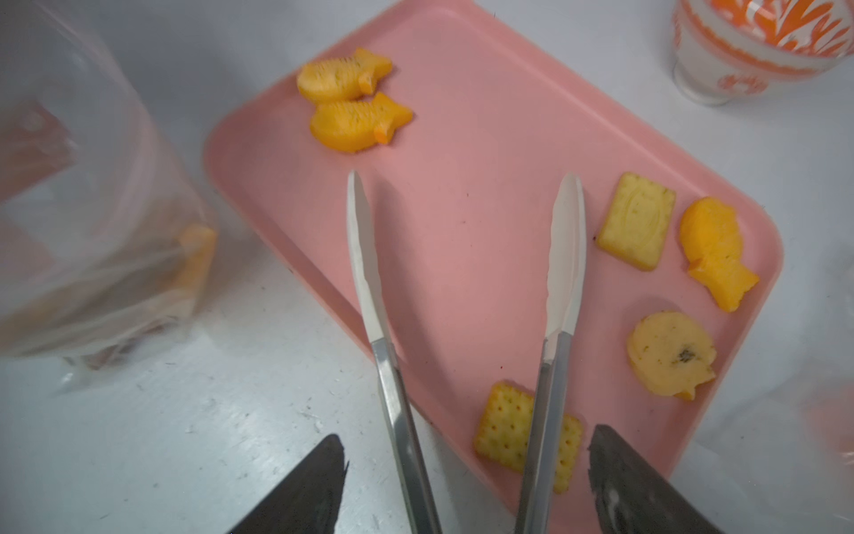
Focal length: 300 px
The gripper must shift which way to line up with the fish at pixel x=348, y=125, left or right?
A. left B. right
A
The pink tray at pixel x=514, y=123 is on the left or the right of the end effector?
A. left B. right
B
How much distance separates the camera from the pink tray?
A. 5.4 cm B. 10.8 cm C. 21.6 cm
C
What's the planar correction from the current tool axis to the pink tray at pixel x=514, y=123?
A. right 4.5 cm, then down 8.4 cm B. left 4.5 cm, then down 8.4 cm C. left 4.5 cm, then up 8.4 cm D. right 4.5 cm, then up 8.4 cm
D
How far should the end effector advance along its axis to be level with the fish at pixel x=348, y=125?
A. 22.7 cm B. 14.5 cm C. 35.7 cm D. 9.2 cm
B
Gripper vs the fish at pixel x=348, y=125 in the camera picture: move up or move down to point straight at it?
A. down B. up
B
